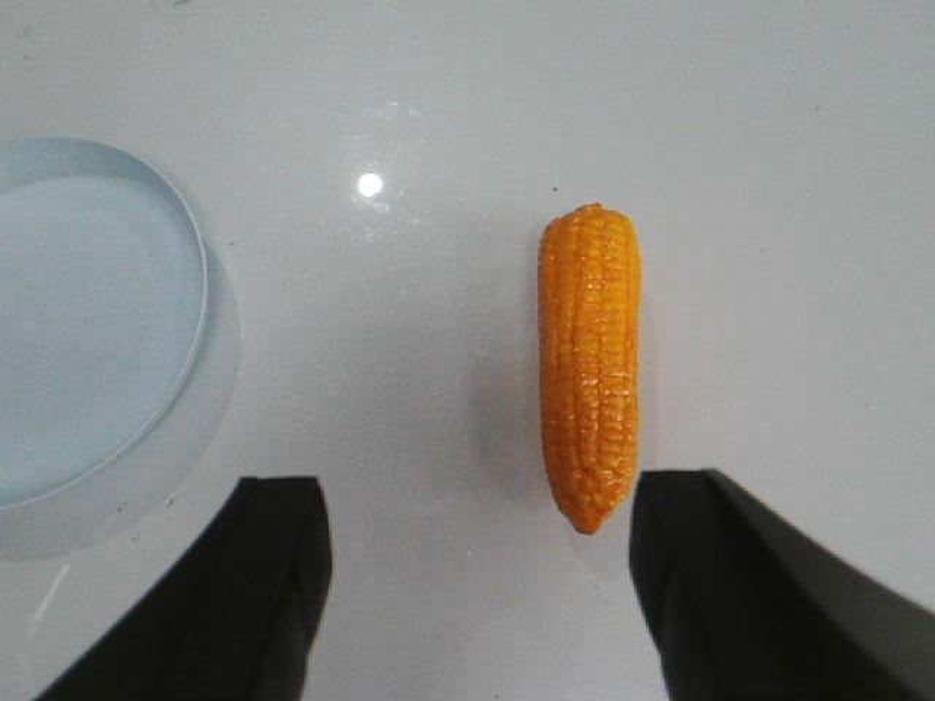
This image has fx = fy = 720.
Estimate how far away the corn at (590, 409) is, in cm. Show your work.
Physical span ≈ 13.5 cm
Opposite edges: (590, 205), (590, 532)
Span in pixels = 532 - 205 = 327 px
Depth = focal length · physical span / span in pixels = 720 · 13.5 / 327 = 29.7 cm
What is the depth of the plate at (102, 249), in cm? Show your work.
Physical span ≈ 16.5 cm
Opposite edges: (103, 145), (103, 465)
Span in pixels = 465 - 145 = 320 px
Depth = focal length · physical span / span in pixels = 720 · 16.5 / 320 = 37.1 cm
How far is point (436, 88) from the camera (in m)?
0.381
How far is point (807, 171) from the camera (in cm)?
34.8
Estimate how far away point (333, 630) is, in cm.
30.1
